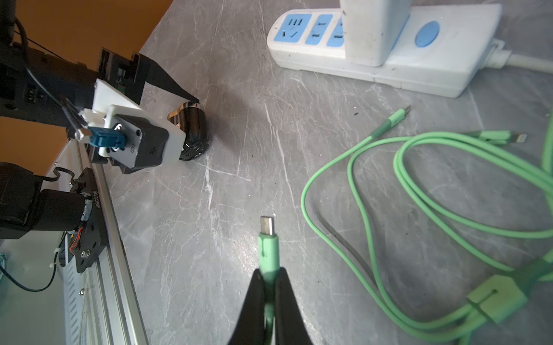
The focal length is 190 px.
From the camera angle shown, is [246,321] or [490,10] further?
[490,10]

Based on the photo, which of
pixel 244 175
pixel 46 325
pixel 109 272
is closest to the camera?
pixel 244 175

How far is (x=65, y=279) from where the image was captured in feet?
1.10

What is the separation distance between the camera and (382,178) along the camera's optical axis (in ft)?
0.51

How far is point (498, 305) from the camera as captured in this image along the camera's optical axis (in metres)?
0.11

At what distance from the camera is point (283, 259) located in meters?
0.17

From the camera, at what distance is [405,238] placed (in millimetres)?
138

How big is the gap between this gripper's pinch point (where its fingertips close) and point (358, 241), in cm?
8.8

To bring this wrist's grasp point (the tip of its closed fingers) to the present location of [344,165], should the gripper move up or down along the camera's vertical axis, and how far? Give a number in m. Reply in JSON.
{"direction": "up", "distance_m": 0.053}

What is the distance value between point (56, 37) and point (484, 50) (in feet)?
2.22

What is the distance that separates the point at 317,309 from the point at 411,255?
0.258ft

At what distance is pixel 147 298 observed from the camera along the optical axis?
0.24m

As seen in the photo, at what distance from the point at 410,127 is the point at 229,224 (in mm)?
189

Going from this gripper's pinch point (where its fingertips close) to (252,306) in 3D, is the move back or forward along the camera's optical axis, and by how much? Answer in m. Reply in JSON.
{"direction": "back", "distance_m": 0.025}

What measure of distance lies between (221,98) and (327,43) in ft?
0.51

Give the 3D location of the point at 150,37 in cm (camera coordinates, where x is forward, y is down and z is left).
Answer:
(46.6, -29.4, 28.9)

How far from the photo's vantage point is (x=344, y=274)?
14.9cm

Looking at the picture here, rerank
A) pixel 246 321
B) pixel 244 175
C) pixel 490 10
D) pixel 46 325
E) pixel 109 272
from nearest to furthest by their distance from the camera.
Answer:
1. pixel 246 321
2. pixel 490 10
3. pixel 244 175
4. pixel 109 272
5. pixel 46 325

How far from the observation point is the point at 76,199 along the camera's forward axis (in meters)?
0.34

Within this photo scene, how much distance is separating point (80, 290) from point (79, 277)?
0.03 meters

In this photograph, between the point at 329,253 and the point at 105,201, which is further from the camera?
the point at 105,201

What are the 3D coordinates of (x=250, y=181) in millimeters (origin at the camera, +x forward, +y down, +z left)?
(214, 14, 22)

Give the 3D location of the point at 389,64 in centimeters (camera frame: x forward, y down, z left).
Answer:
(15.2, -7.6, -9.3)

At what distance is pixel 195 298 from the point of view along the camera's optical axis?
20.5cm

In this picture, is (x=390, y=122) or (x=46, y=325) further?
(x=46, y=325)

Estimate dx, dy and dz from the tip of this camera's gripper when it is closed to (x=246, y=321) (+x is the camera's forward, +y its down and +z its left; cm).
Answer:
(-3.1, -0.4, 0.9)

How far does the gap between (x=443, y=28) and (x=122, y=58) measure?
10.70 inches
